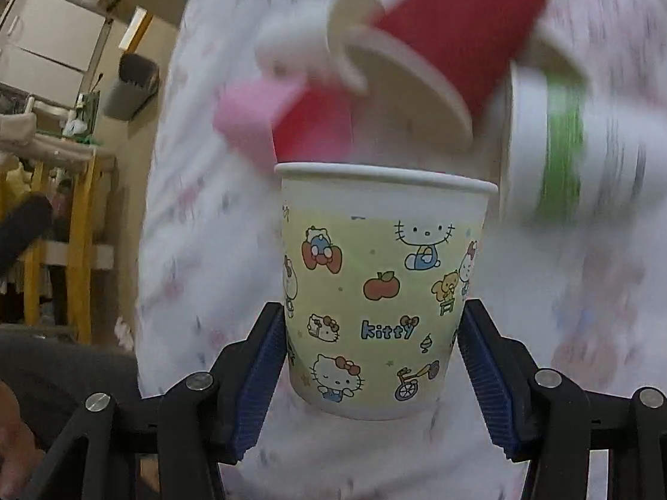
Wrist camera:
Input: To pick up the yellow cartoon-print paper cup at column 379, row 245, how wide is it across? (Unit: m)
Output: The yellow cartoon-print paper cup at column 379, row 245: about 0.052 m.
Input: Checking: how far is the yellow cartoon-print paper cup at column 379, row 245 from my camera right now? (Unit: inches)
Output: Estimated at 3.5 in.
